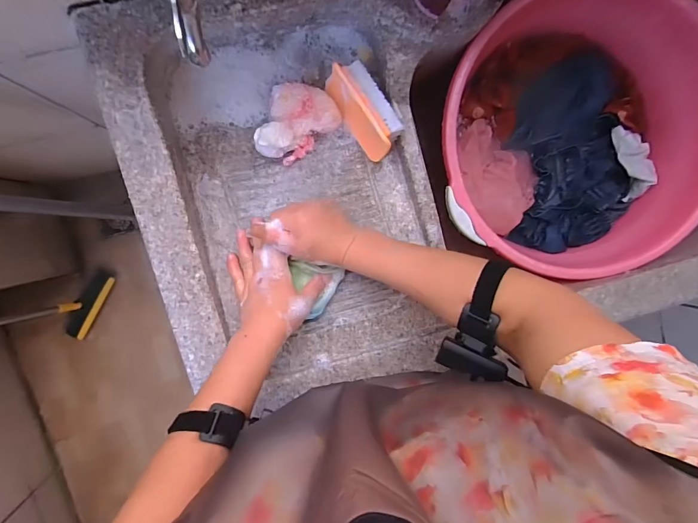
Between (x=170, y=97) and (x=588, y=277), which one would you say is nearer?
(x=170, y=97)

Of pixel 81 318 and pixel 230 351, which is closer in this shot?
pixel 230 351

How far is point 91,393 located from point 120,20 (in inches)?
51.62

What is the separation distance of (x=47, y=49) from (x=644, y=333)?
1519mm

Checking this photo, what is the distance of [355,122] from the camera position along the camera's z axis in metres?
0.554

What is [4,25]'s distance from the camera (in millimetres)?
440

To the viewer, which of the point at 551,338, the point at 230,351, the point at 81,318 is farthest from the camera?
the point at 81,318

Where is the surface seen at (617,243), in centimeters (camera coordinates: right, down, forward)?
(46.2, -3.0, 64.5)

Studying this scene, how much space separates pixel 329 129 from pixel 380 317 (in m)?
0.278

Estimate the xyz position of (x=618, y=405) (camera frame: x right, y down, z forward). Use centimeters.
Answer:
(16.2, 8.7, 22.6)

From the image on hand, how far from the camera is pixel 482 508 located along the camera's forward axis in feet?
0.653

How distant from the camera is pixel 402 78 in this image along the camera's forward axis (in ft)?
1.691

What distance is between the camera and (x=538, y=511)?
0.187 metres

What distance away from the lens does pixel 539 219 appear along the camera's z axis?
652 mm

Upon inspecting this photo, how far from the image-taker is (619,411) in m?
0.221

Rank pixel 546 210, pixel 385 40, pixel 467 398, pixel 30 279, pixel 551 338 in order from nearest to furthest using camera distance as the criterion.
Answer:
pixel 467 398, pixel 551 338, pixel 385 40, pixel 546 210, pixel 30 279

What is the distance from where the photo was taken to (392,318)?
534 mm

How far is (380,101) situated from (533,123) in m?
0.313

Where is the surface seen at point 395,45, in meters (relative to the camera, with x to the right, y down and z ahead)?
(0.063, -0.293, 0.507)

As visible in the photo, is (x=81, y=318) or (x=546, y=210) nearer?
(x=546, y=210)

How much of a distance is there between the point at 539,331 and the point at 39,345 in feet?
4.812

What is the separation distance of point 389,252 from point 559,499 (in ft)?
0.928

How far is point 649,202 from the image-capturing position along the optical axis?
0.662 m
